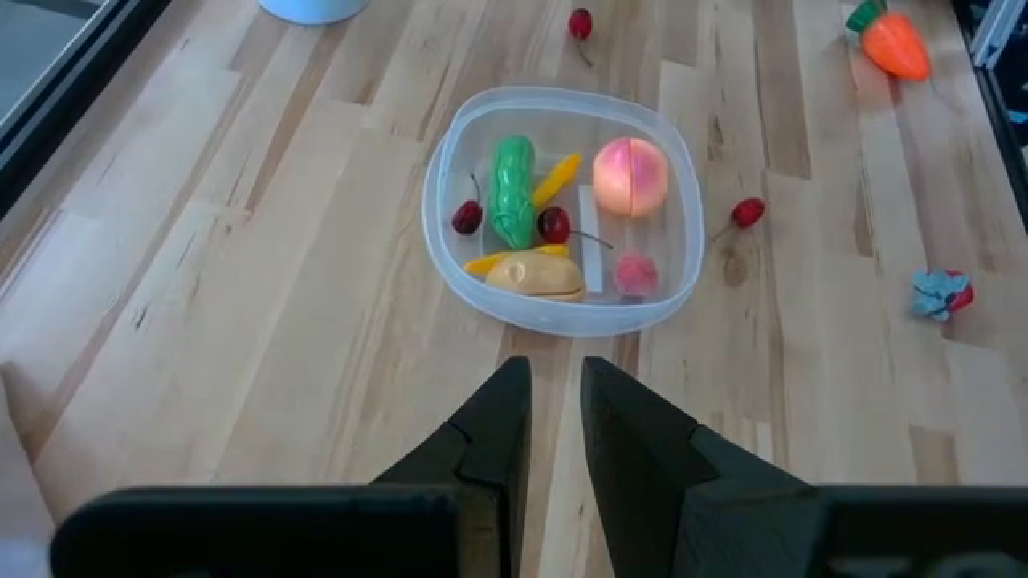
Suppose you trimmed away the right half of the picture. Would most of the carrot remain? No
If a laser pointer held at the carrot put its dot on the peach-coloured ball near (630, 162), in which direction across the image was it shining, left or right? Left
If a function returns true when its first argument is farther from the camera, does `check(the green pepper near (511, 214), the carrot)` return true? No
